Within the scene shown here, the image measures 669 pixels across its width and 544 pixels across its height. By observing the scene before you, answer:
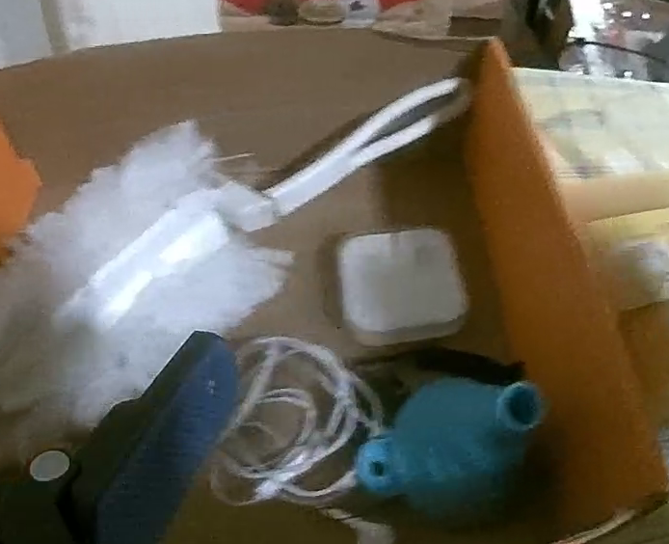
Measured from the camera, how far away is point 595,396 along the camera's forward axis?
189 mm

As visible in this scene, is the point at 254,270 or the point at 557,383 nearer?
the point at 557,383

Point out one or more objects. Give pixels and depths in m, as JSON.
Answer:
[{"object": "orange cardboard box", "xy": [548, 243], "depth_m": 0.228}, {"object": "white square case", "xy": [400, 286], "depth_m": 0.291}, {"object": "white fluffy duster", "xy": [98, 253], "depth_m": 0.255}]

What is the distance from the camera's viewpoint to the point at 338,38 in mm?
292

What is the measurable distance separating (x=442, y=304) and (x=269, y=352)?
8.6 centimetres

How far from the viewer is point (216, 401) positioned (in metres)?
0.11

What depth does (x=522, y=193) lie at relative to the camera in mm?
253

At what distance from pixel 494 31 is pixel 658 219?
23.43 inches

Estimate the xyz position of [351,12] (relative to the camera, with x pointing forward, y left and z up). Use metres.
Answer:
(0.672, -0.011, 0.310)

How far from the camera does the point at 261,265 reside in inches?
11.82

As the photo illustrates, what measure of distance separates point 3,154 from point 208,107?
0.13 m

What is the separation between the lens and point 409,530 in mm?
234

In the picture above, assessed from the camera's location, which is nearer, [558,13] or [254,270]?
[254,270]

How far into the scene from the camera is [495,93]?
27.9 cm

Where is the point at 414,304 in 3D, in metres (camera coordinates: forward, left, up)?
(0.286, -0.038, -0.016)

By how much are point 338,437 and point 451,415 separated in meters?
0.06

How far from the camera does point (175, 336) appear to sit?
0.898 ft

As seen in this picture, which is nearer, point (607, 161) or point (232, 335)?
point (232, 335)
